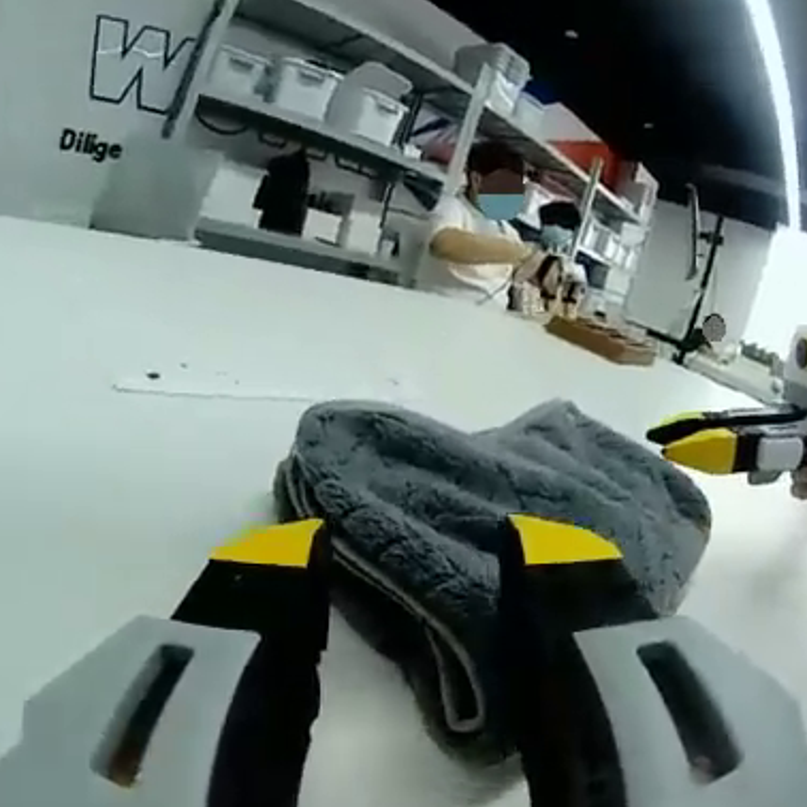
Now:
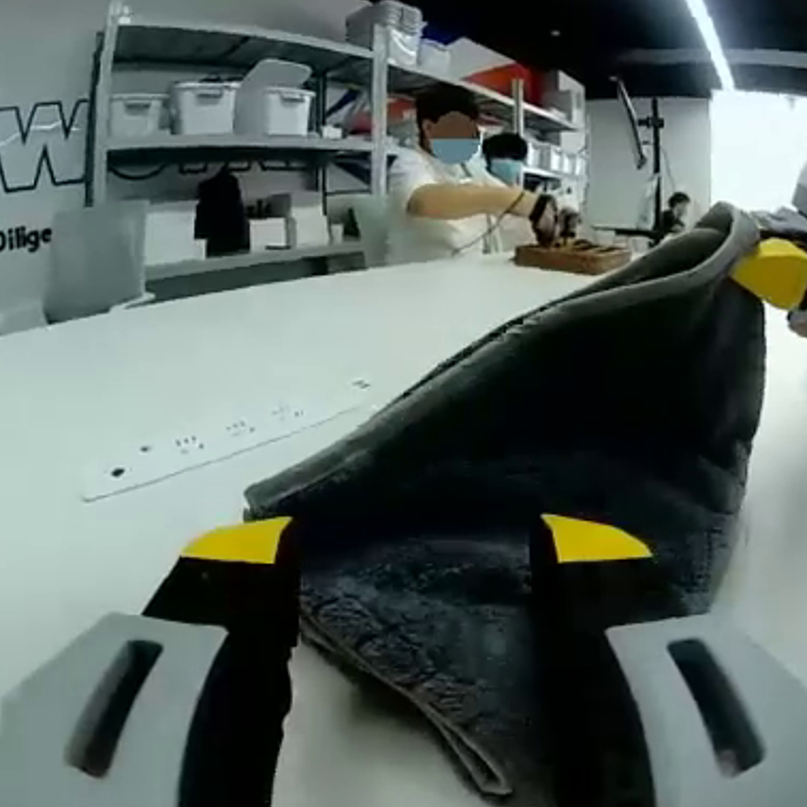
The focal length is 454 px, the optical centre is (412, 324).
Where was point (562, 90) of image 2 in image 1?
[637, 182]
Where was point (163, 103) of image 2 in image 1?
[265, 69]
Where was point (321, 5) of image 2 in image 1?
[439, 28]
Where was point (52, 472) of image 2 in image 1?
[86, 356]
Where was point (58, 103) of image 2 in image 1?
[167, 33]
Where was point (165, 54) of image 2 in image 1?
[282, 24]
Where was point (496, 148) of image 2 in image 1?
[550, 215]
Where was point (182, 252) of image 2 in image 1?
[237, 215]
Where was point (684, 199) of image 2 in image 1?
[719, 322]
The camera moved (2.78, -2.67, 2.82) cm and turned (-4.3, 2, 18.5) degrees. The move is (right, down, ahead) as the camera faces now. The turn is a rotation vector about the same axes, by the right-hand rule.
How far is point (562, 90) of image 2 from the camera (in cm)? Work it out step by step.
Match in image 1: (637, 182)
Lens distortion: too large to triangulate
Depth by eye ≈ 427.0 cm
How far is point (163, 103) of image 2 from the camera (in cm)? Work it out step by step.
Match in image 1: (265, 69)
Lens distortion: too large to triangulate
Depth by eye ≈ 167.6 cm
